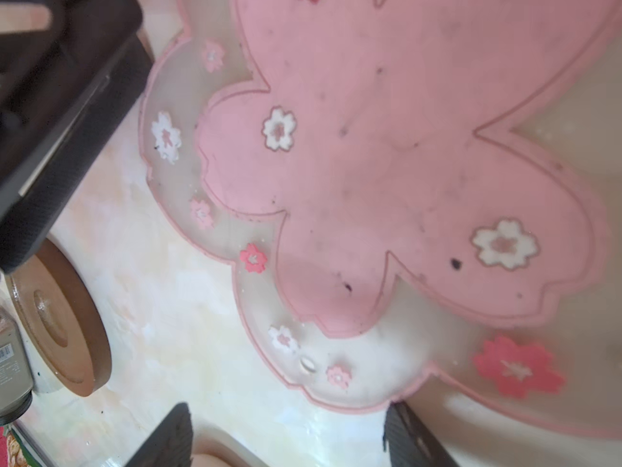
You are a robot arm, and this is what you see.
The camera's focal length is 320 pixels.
Input: How far from the camera would you say the pink flower coaster at (396, 159) is (cm)? Roughly is fine.
Output: 7 centimeters
Input: Say the depth of pixel (301, 296). (in cm) Roughly is fine.
Output: 10 centimeters
Input: Estimate how far pixel (225, 187) lies from the pink flower coaster at (396, 159) in the physical scene. (in cm) Roughly is fine.
Output: 5 centimeters
Input: Report the depth value at pixel (225, 187). (in cm) Roughly is fine.
Output: 10 centimeters
Input: Which is the closer of the two, pixel (371, 421) or pixel (418, 145)?
Output: pixel (418, 145)
Input: What is the depth value of pixel (211, 185) (cm)? Roughly is fine.
Output: 10 centimeters
